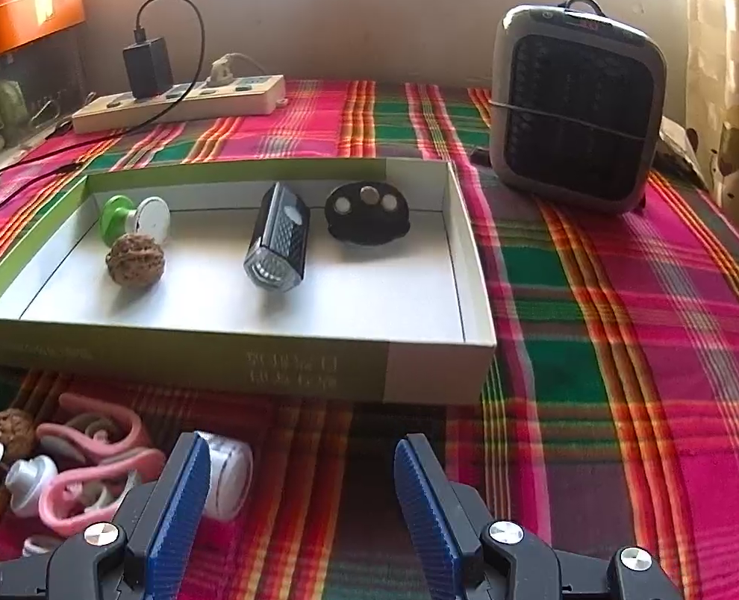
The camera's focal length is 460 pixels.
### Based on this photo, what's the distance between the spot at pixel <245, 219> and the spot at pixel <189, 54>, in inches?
17.4

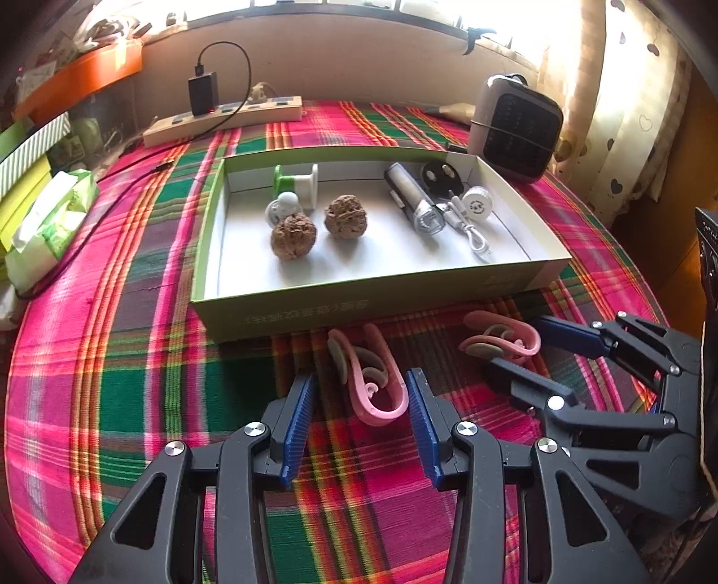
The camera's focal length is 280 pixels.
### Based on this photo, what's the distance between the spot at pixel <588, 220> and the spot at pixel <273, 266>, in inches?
17.0

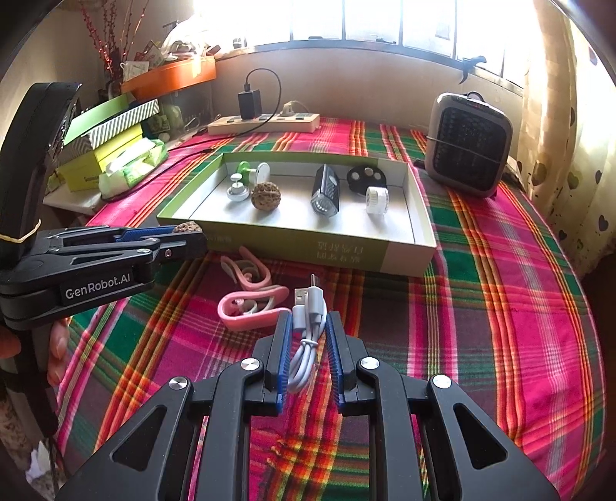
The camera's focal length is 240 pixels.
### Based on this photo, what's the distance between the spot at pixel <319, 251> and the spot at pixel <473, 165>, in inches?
9.6

